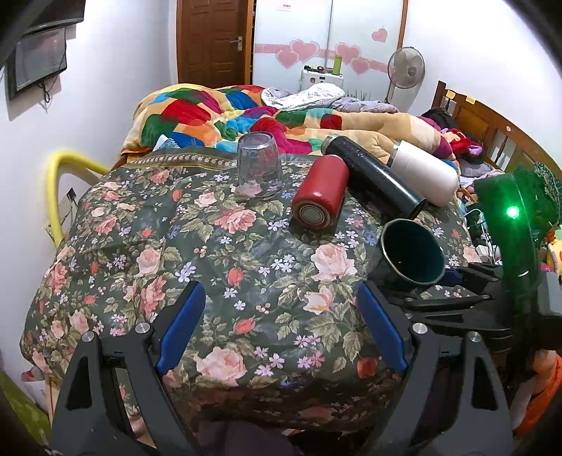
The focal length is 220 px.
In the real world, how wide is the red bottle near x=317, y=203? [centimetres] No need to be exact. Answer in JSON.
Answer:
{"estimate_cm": 6}
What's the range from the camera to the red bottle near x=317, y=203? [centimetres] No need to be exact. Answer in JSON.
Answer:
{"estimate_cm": 25}
